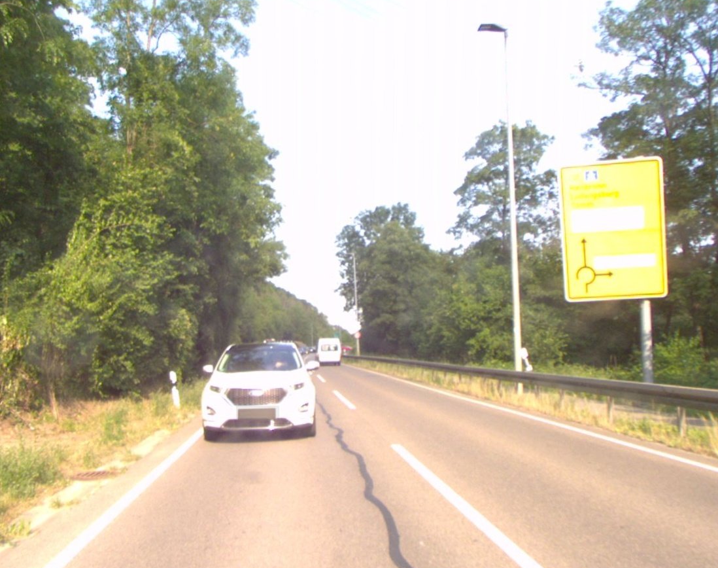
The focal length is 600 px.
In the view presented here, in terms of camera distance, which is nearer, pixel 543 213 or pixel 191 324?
pixel 191 324

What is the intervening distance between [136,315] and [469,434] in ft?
28.5

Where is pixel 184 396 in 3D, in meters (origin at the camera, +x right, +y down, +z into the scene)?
(-4.70, 2.98, 15.13)

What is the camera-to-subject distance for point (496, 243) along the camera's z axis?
130ft

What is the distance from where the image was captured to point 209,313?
24268 mm

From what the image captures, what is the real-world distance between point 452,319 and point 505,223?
756 cm

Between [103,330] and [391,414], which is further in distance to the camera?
[391,414]

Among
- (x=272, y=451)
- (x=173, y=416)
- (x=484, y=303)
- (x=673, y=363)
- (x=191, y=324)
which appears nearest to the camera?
(x=272, y=451)

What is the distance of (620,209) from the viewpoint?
15565 millimetres

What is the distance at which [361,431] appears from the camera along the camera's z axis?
11.2 meters

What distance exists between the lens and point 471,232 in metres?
42.6

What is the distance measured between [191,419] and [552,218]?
31308 millimetres

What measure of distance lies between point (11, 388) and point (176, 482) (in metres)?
5.82

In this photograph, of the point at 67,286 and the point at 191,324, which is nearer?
the point at 67,286

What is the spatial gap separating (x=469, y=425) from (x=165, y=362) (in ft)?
32.0

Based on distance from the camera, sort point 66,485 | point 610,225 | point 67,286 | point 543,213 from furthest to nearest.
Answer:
point 543,213 > point 610,225 > point 67,286 > point 66,485

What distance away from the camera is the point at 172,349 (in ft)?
61.5

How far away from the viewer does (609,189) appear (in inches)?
616

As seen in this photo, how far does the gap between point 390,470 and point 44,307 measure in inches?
287

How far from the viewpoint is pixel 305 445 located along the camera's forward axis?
9787mm

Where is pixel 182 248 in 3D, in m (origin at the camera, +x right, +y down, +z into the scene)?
(-6.55, -1.26, 21.33)

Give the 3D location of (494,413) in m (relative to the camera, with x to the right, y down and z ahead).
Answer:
(3.02, 3.02, 13.97)

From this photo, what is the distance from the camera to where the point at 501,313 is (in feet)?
106
